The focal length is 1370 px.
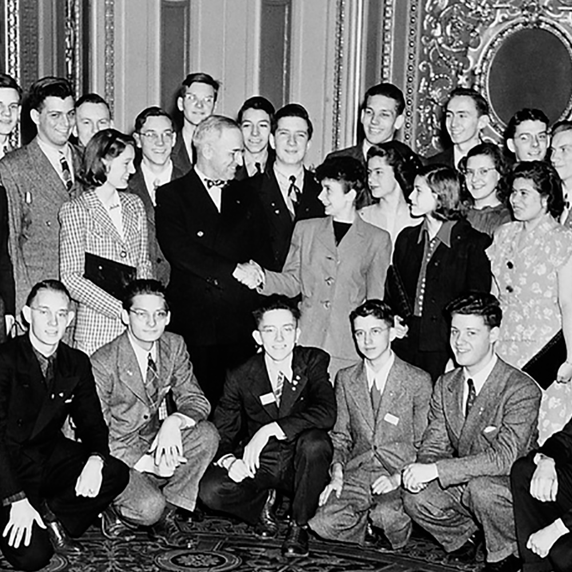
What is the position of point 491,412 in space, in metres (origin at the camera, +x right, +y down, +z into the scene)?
(0.73, 0.45, 4.86)

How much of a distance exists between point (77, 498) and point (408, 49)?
3472 mm

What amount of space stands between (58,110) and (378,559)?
210cm

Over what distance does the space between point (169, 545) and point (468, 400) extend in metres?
1.19

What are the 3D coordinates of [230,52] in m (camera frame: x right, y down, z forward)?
(-0.30, -1.27, 7.51)

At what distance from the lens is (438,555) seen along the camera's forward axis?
4.89 m

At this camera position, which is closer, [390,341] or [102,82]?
[390,341]

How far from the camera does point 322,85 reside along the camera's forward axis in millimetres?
7422

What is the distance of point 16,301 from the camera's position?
528 centimetres

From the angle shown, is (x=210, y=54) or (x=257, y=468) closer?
(x=257, y=468)

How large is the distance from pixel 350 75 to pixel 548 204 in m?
2.42

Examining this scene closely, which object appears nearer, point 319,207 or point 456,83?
point 319,207

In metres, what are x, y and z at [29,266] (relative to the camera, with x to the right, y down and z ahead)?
(-0.99, -0.07, 5.30)

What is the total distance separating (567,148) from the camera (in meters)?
5.43

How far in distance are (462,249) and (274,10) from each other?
2743mm

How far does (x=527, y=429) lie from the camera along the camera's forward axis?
482 cm

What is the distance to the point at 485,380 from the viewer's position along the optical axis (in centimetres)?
488

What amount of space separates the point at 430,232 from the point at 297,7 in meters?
2.56

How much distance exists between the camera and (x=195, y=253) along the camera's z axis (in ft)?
17.3

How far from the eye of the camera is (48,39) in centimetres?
729

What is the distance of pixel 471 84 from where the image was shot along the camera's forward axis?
7316 mm
